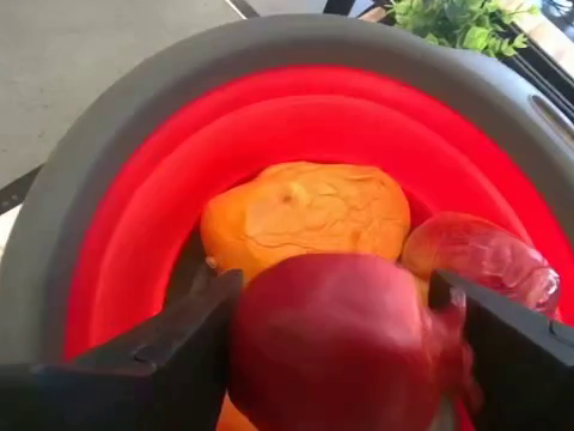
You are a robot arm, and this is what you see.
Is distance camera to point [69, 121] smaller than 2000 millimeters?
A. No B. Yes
B. Yes

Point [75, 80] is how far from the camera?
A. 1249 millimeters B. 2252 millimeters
A. 1249 millimeters

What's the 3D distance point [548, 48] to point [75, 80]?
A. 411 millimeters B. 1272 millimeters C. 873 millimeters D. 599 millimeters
B. 1272 millimeters

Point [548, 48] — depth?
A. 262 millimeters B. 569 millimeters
B. 569 millimeters

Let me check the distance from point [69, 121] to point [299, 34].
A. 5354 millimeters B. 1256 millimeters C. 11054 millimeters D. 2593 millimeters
B. 1256 millimeters

